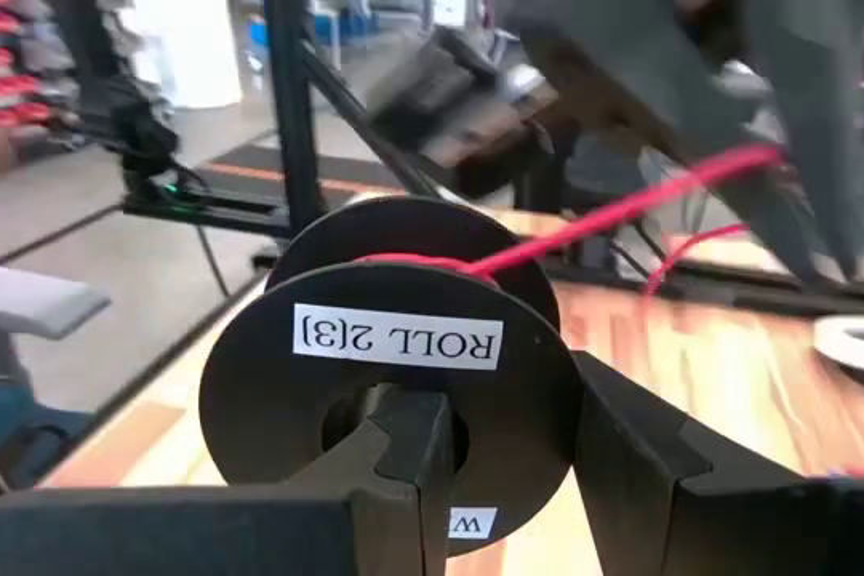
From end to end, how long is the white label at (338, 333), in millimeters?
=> 34 millimeters.
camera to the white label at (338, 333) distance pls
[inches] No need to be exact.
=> 3 inches.
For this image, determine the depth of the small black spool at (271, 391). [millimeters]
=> 90 millimeters.
